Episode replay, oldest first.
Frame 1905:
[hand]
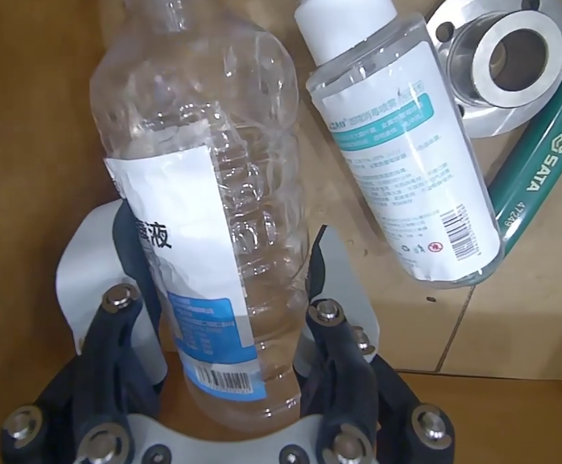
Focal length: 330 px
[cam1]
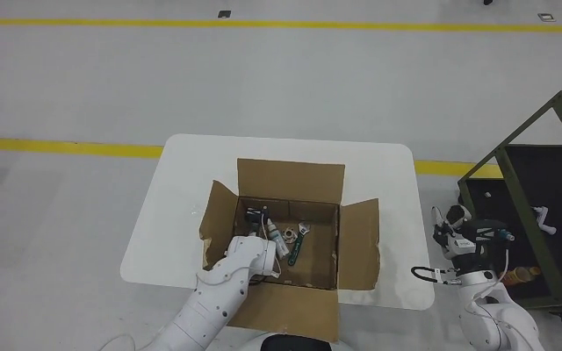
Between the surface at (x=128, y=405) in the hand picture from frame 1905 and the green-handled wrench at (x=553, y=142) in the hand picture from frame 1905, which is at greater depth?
green-handled wrench at (x=553, y=142) in the hand picture from frame 1905

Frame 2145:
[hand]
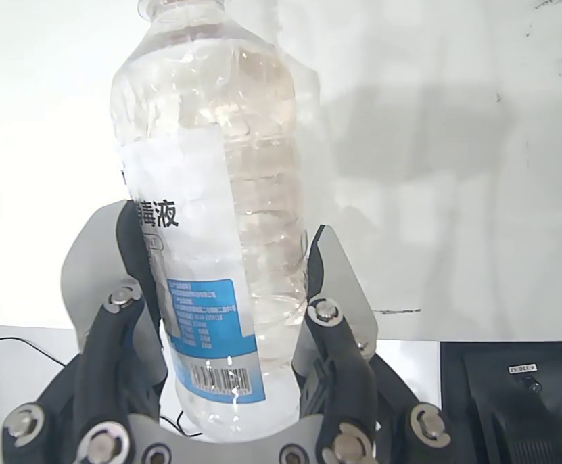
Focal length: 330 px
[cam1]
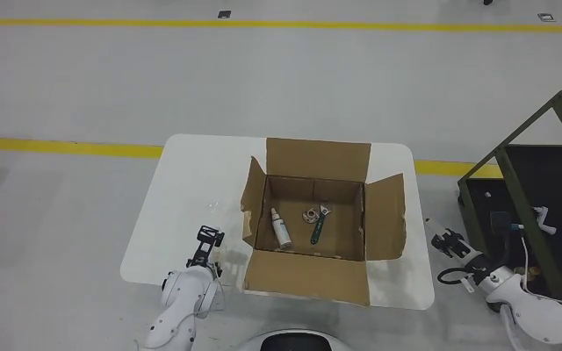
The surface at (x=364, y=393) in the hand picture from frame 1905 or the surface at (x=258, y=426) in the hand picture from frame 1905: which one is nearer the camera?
surface at (x=364, y=393) in the hand picture from frame 1905

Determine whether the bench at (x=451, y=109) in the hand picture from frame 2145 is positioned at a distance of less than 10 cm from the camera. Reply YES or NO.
NO

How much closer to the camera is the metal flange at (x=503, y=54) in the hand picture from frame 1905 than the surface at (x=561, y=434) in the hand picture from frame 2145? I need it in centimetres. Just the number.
37.5

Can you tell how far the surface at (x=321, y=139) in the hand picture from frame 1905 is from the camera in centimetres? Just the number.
14.4

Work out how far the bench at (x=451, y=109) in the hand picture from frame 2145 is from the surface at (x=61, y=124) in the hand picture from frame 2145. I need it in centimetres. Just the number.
21.1

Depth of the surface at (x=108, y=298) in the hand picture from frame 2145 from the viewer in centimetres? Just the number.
8.4

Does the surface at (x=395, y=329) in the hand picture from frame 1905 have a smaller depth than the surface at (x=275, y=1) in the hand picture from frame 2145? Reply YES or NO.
NO

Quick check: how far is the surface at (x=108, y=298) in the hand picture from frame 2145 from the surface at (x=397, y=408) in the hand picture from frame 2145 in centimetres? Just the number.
7.9

